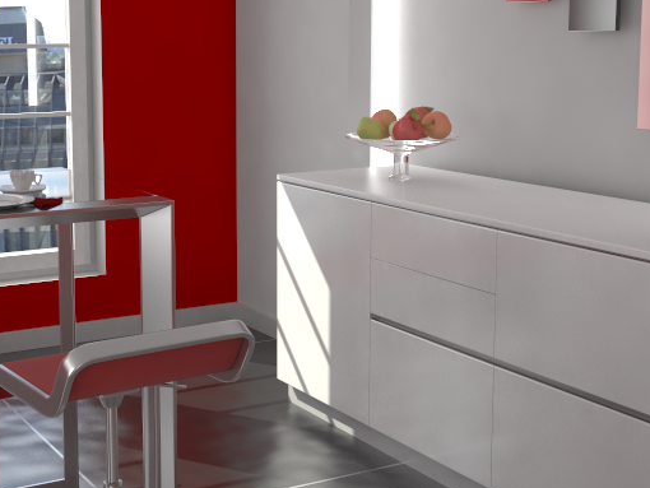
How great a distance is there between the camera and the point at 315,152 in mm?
4843

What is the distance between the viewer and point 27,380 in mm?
2154

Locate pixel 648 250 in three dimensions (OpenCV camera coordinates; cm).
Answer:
(77, 1, 279)

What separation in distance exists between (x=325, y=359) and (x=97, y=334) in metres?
1.54

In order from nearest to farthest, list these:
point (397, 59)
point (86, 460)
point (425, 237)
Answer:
point (425, 237) → point (86, 460) → point (397, 59)

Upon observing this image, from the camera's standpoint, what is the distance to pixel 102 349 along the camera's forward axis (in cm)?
199

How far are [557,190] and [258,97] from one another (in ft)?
6.01

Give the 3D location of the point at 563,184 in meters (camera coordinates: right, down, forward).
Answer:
(0.81, -0.21, 3.94)

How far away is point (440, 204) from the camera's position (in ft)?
11.4

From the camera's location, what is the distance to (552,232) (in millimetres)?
3037

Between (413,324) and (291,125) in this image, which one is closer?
(413,324)

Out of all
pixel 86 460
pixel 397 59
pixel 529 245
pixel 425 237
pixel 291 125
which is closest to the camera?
pixel 529 245

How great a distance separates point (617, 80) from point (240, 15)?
214 cm

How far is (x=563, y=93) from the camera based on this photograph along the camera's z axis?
153 inches

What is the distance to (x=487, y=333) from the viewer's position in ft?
10.8

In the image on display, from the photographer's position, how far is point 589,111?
3806 millimetres

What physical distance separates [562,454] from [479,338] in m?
0.41

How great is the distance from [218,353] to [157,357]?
14cm

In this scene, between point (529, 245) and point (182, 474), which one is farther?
point (182, 474)

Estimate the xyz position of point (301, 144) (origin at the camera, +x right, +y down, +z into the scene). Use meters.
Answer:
(-0.10, -0.43, 4.93)

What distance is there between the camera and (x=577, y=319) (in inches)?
118

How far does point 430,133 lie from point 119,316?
6.48 feet

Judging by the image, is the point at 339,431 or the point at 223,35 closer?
the point at 339,431
